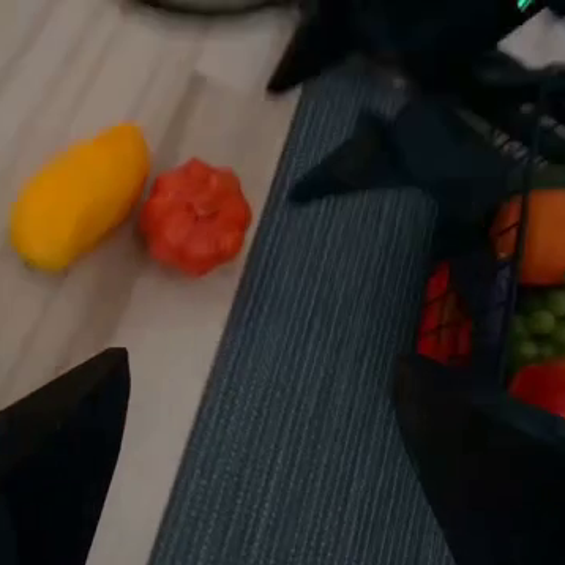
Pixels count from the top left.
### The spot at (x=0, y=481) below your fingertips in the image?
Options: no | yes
yes

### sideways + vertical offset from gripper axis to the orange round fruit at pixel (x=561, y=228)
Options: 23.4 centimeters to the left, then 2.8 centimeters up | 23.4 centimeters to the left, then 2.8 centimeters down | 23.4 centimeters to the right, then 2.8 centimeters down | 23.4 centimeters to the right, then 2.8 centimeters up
23.4 centimeters to the right, then 2.8 centimeters down

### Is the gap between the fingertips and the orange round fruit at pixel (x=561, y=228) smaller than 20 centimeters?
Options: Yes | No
No

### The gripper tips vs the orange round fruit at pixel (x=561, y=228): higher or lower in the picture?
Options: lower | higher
lower

